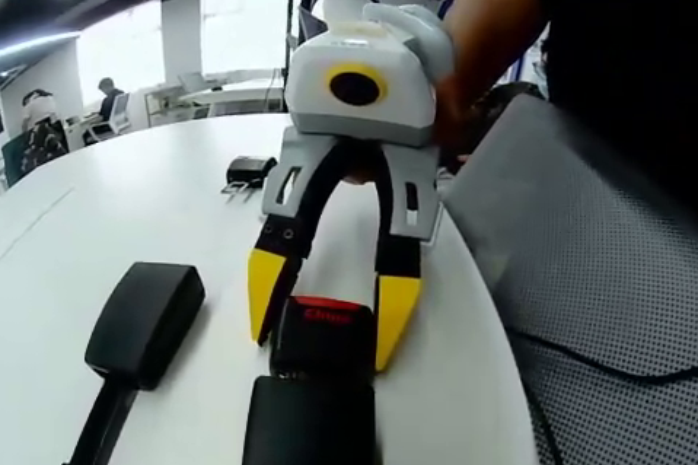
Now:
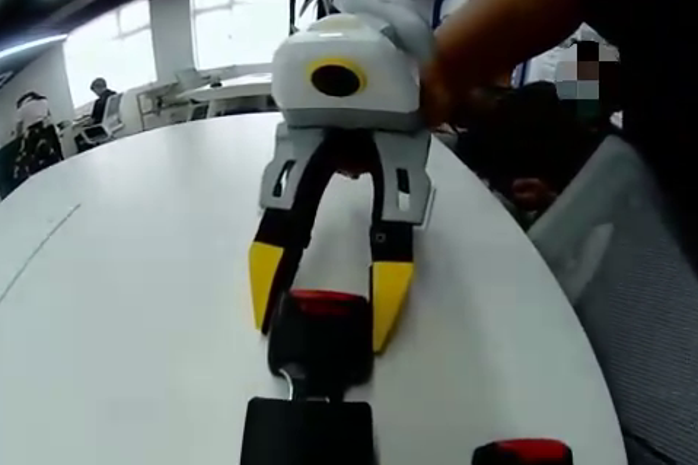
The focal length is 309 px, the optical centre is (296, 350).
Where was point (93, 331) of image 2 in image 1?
[66, 256]
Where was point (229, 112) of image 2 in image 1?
[230, 114]
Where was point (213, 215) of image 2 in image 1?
[165, 186]
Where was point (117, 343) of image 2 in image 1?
[79, 261]
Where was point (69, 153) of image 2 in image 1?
[74, 148]
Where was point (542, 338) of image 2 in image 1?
hidden
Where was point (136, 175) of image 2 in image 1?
[121, 163]
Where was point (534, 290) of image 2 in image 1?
hidden
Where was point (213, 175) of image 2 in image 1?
[177, 161]
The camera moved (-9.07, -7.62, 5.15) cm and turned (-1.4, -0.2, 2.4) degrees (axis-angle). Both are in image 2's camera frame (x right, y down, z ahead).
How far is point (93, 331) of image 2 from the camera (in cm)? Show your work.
Match in image 1: (66, 256)
Lens distortion: too large to triangulate
Depth: about 18.2 cm
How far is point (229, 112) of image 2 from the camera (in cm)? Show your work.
Match in image 1: (230, 114)
Lens distortion: too large to triangulate
Depth: about 178.2 cm
